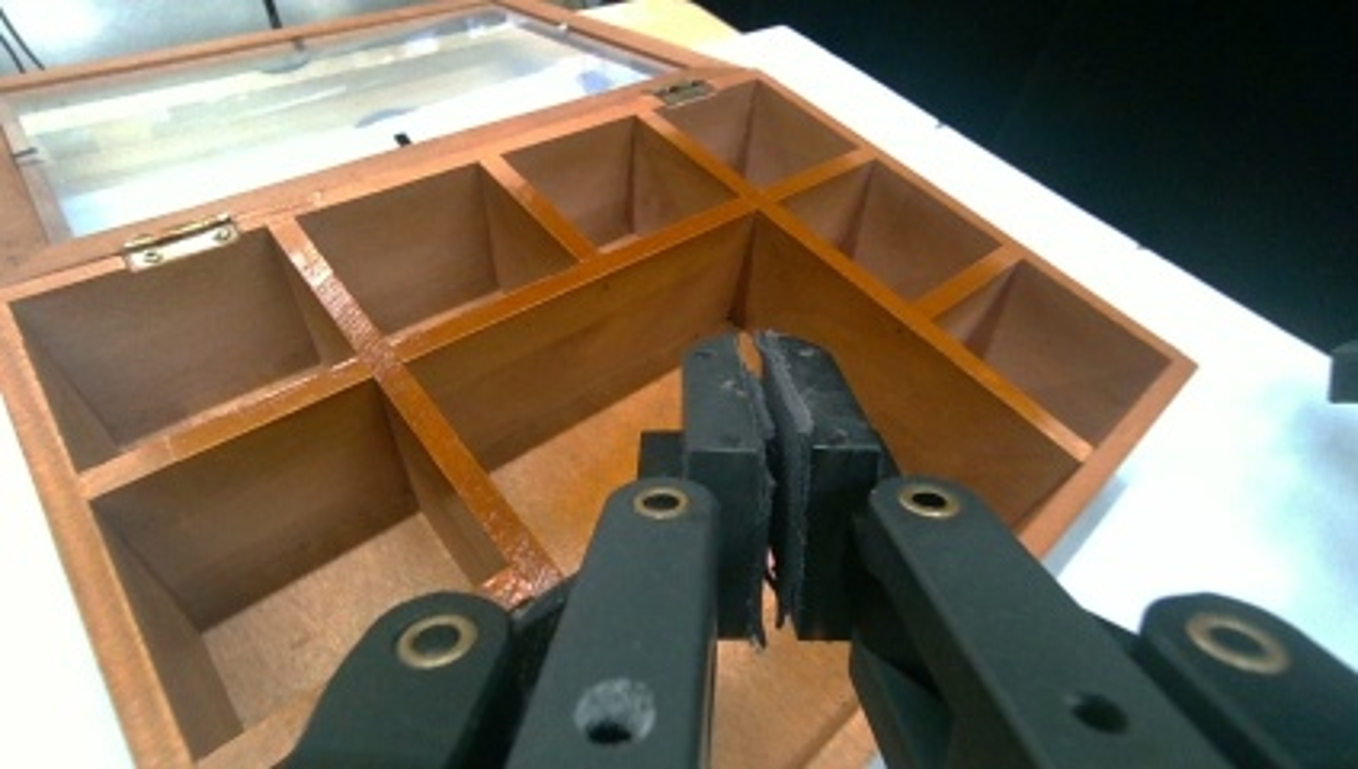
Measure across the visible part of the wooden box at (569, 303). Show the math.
Real size: about 26.0 cm
Edge pixels: (27, 453), (947, 199)
Size in pixels = sqrt((947 - 27)^2 + (453 - 199)^2) = 954 px
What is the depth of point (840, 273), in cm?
21.0
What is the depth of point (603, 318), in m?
0.205
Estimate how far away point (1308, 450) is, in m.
0.268
